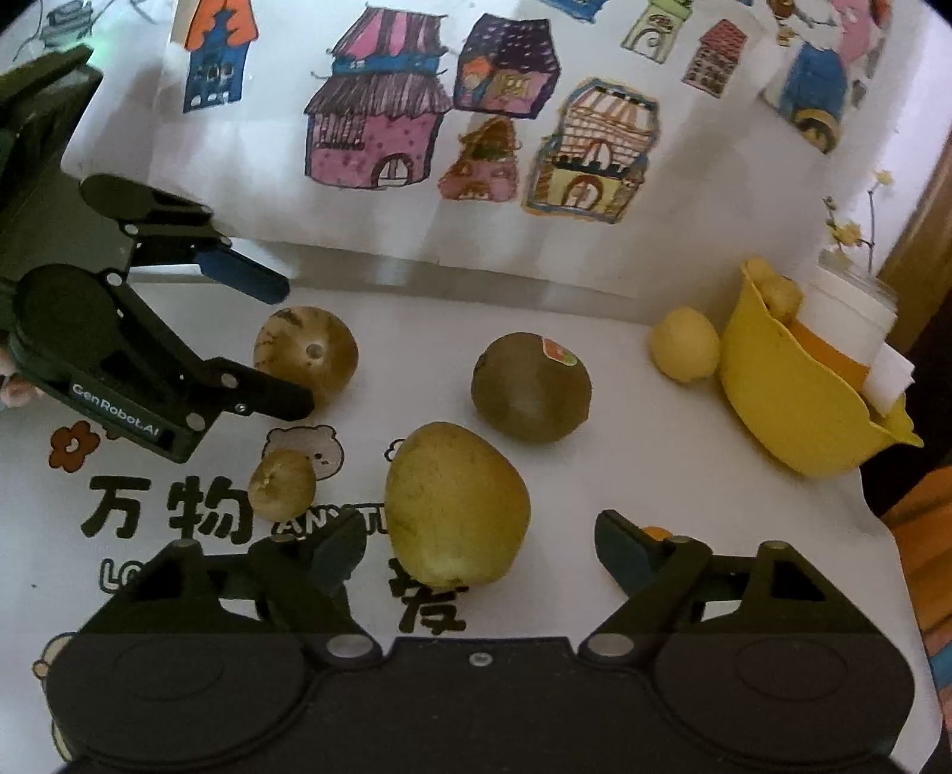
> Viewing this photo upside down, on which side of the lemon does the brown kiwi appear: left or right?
Right
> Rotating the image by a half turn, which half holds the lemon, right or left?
Left
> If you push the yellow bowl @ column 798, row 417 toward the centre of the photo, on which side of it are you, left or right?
Right
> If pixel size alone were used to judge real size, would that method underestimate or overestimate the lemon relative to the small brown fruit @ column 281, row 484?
Underestimate
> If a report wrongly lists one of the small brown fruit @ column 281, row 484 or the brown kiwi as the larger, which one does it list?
The small brown fruit
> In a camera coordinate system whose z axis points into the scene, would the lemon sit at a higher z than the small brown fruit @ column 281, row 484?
Yes
